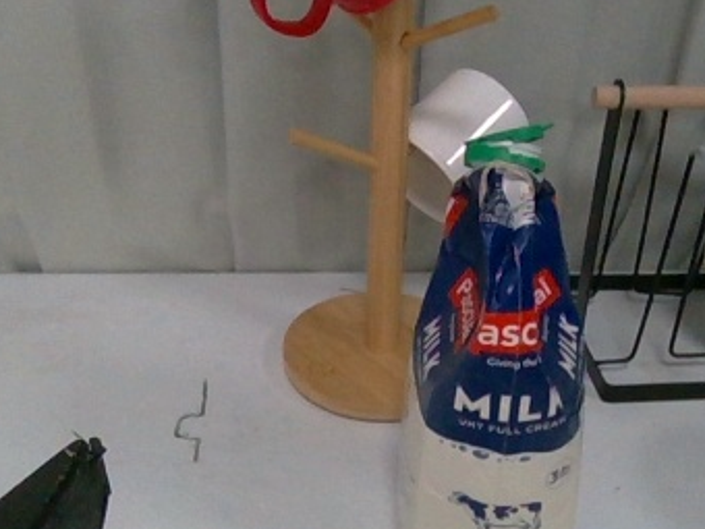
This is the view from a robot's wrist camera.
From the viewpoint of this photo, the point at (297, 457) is 0.46 m away.
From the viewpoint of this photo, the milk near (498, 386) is 0.30 m away.
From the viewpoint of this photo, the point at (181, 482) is 0.44 m away.
